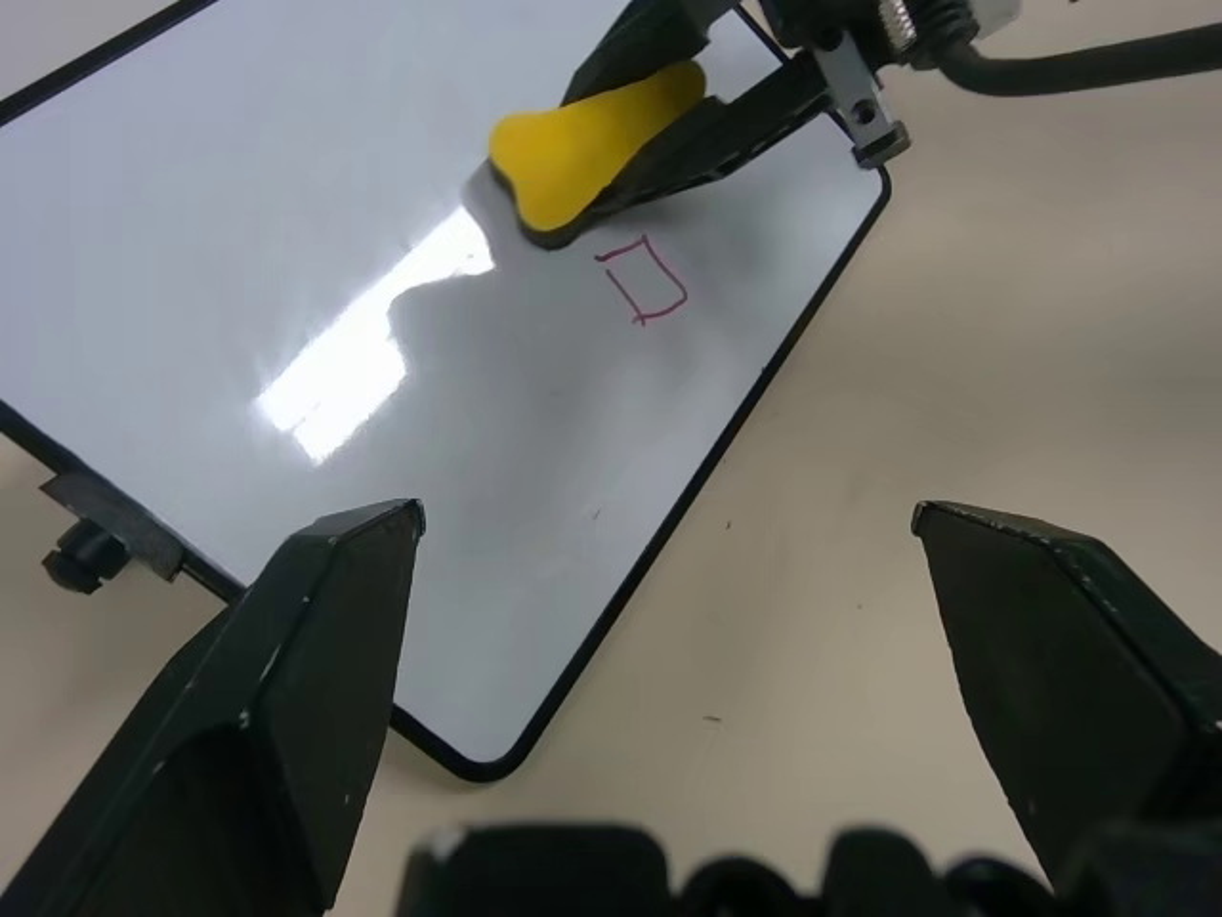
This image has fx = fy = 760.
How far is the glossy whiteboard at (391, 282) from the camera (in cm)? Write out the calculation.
Physical span ≈ 18.8 cm
Edge pixels: (81, 80), (702, 485)
Span in pixels = √((702 - 81)² + (485 - 80)²) = 741 px
Distance from the camera = focal length · physical span / span in pixels = 760 · 18.8 / 741 = 19.3 cm
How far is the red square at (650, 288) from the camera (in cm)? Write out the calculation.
Physical span ≈ 2.5 cm
Edge pixels: (624, 244), (665, 313)
Span in pixels = √((665 - 624)² + (313 - 244)²) = 80 px
Distance from the camera = focal length · physical span / span in pixels = 760 · 2.5 / 80 = 23.8 cm
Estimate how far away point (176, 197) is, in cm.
17.9
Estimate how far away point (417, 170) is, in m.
0.21
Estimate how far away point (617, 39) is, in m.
0.20
